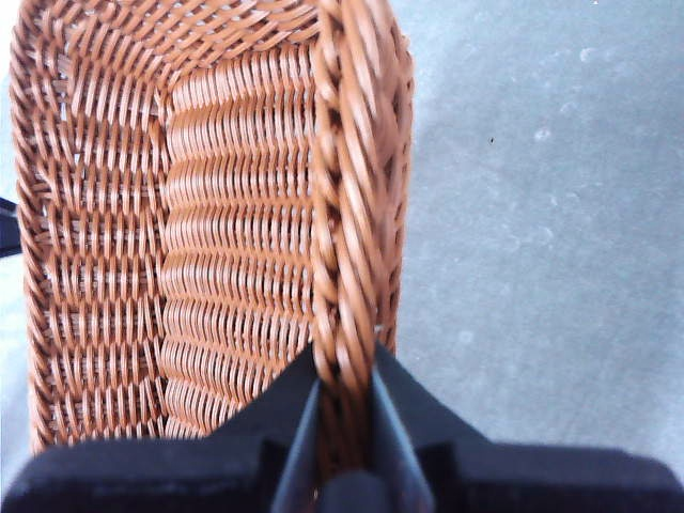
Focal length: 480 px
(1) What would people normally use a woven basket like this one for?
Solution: Holding or carrying small items
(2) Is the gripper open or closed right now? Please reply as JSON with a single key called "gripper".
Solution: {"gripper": "closed"}
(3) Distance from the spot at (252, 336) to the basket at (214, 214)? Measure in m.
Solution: about 0.062 meters
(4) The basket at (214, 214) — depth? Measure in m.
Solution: about 0.226 meters
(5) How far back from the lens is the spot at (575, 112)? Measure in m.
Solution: about 0.399 meters
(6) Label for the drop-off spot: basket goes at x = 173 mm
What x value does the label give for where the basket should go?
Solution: The label gives an x value of 173 mm.
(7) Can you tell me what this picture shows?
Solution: A robot gripper's dark fingers are at the near rim of an orange-brown woven basket resting on a plain grey surface.
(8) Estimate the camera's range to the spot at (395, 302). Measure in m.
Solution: about 0.142 meters
